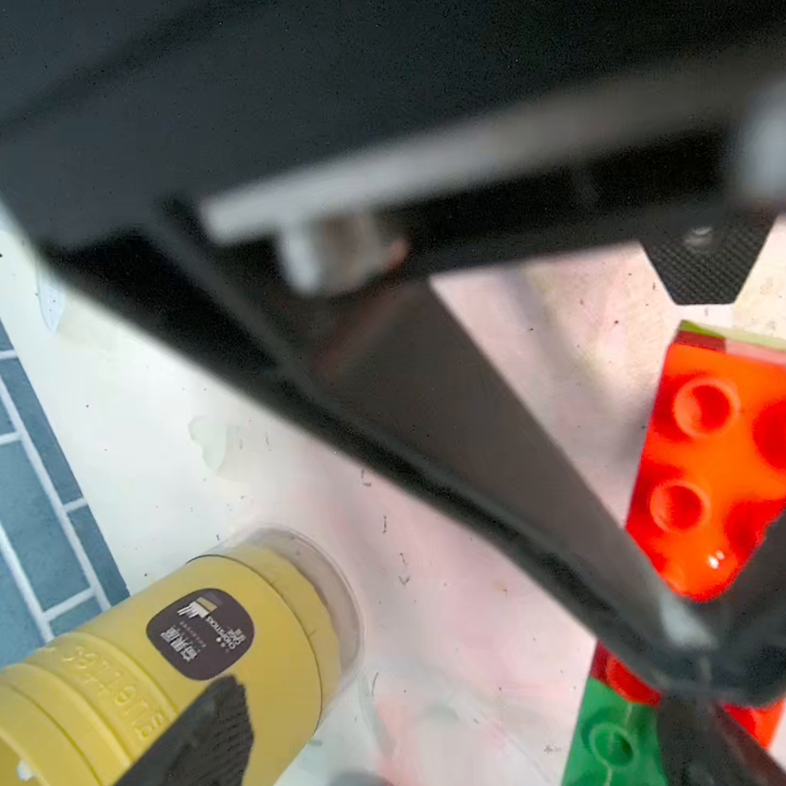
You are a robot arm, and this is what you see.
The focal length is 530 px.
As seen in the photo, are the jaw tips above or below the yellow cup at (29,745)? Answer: above
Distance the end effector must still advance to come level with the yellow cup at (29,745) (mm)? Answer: ~39 mm
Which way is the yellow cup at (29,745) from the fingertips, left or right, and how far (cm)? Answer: 13.3 cm to the left
